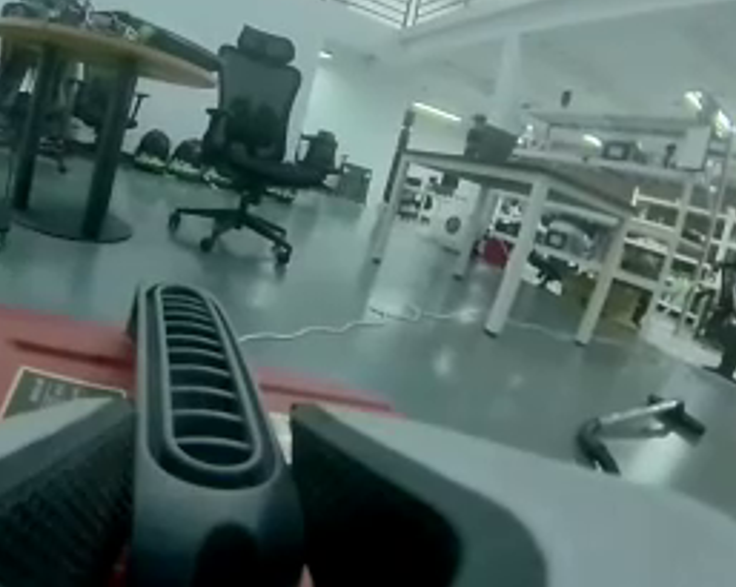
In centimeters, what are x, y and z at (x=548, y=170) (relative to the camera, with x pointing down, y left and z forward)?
(-46.9, -76.2, 178.2)

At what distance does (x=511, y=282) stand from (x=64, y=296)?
67.04 inches

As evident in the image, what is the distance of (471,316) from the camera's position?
2173 millimetres

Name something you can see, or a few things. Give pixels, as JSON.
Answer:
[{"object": "handle", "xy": [204, 436]}]

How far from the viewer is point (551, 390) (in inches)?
61.29

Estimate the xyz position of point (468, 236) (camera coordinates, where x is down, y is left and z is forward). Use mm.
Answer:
(-396, -734, 3252)

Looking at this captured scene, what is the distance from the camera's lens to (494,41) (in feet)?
13.708

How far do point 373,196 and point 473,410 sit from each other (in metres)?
6.222

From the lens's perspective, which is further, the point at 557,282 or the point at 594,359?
the point at 557,282

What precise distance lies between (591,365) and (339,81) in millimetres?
5611

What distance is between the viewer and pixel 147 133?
11.367 ft

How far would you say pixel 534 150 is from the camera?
3.931m

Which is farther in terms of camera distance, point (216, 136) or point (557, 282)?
point (557, 282)

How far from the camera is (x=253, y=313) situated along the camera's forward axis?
1343mm

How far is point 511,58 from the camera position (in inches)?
157.25

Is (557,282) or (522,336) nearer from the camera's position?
(522,336)

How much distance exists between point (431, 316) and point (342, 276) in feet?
1.508

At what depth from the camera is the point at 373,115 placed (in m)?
6.634
